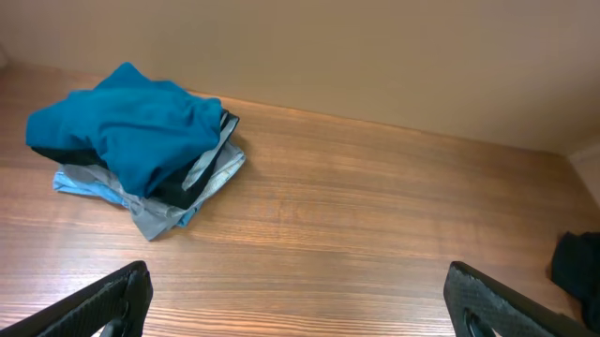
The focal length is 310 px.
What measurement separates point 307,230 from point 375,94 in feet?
1.257

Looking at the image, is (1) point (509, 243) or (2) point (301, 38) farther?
(1) point (509, 243)

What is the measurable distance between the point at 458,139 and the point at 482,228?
0.935 feet

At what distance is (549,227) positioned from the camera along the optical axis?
2.567 feet

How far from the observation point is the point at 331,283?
57.1 cm

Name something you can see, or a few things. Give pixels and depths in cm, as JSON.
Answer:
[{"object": "plain beige wall", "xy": [375, 56], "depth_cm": 66.3}]

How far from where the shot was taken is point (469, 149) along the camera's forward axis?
87.9 cm

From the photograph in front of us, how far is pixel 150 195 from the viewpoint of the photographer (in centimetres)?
47.6

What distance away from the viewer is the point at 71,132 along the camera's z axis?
416 millimetres

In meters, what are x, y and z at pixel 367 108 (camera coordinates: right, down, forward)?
(0.176, -0.161, 0.800)

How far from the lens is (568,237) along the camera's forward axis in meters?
0.764

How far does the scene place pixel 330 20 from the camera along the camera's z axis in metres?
0.592

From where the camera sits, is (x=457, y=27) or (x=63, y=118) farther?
(x=457, y=27)

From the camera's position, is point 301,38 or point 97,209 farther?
point 301,38

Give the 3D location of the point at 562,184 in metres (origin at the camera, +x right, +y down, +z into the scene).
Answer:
(0.777, 0.046, 0.892)

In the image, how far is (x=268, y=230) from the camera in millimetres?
600

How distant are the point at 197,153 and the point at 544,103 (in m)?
0.859

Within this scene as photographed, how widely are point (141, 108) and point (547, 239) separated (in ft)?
3.131
